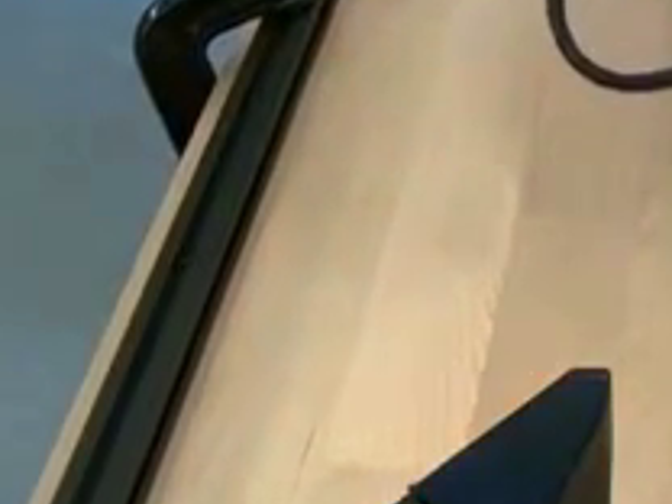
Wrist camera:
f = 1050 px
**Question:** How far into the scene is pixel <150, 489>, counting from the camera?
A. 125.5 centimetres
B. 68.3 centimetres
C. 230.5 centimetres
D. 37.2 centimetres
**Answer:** D. 37.2 centimetres

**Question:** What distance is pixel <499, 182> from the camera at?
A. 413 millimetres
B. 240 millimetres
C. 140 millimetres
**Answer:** A. 413 millimetres

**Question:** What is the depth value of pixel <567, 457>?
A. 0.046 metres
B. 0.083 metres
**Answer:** B. 0.083 metres

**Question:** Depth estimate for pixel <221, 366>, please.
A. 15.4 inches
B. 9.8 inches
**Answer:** A. 15.4 inches

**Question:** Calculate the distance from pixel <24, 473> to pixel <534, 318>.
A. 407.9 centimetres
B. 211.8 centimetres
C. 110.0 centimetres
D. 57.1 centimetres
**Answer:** C. 110.0 centimetres

